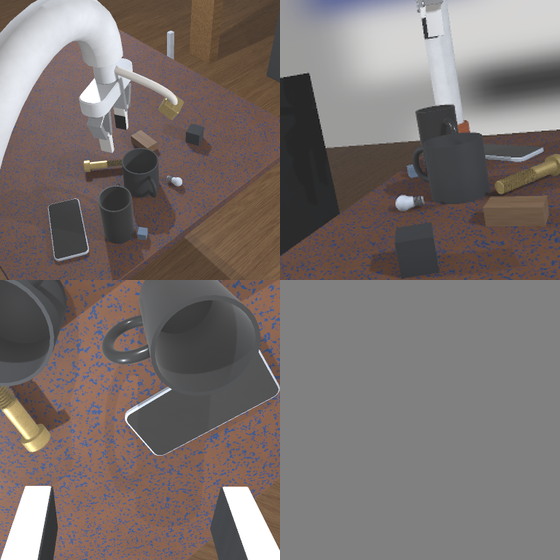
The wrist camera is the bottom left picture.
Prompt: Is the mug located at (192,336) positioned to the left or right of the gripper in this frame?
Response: right

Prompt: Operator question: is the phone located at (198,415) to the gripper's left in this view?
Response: No.

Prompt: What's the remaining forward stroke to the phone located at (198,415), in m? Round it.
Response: 0.22

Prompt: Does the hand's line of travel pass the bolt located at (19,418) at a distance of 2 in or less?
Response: No.

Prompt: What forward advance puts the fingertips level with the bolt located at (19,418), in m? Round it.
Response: 0.21

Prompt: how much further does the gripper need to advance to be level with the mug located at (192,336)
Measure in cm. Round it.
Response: 22

